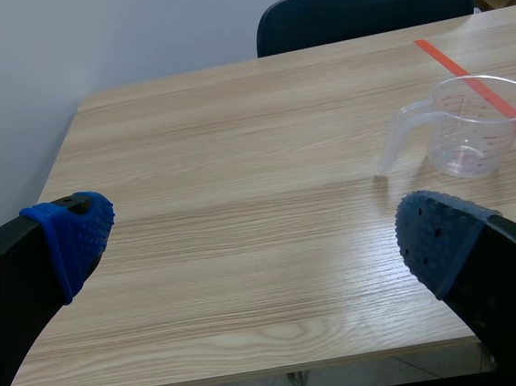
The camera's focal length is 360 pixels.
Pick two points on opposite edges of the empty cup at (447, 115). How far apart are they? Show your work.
Actual size ≈ 10.6 cm
Endpoints: (446, 173), (449, 79)
Apparent size = √((449 − 446)² + (173 − 79)²) = 94 px
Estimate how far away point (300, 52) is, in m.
0.70
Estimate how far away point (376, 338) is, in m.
0.30
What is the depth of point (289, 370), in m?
0.29
